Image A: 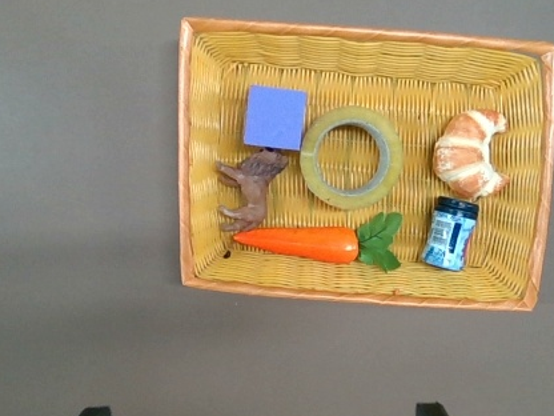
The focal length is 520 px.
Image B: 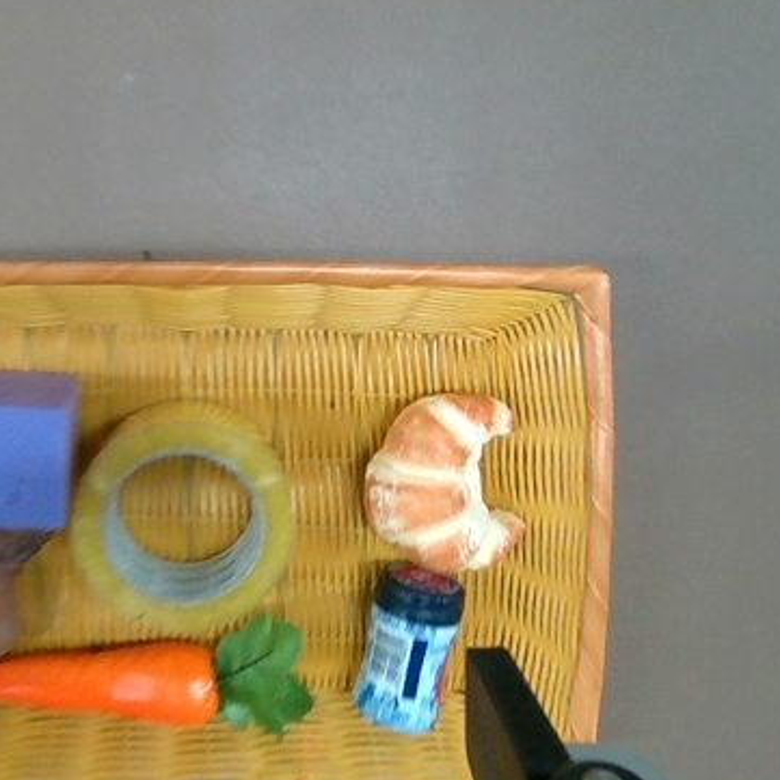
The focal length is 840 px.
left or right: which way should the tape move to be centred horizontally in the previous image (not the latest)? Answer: Left
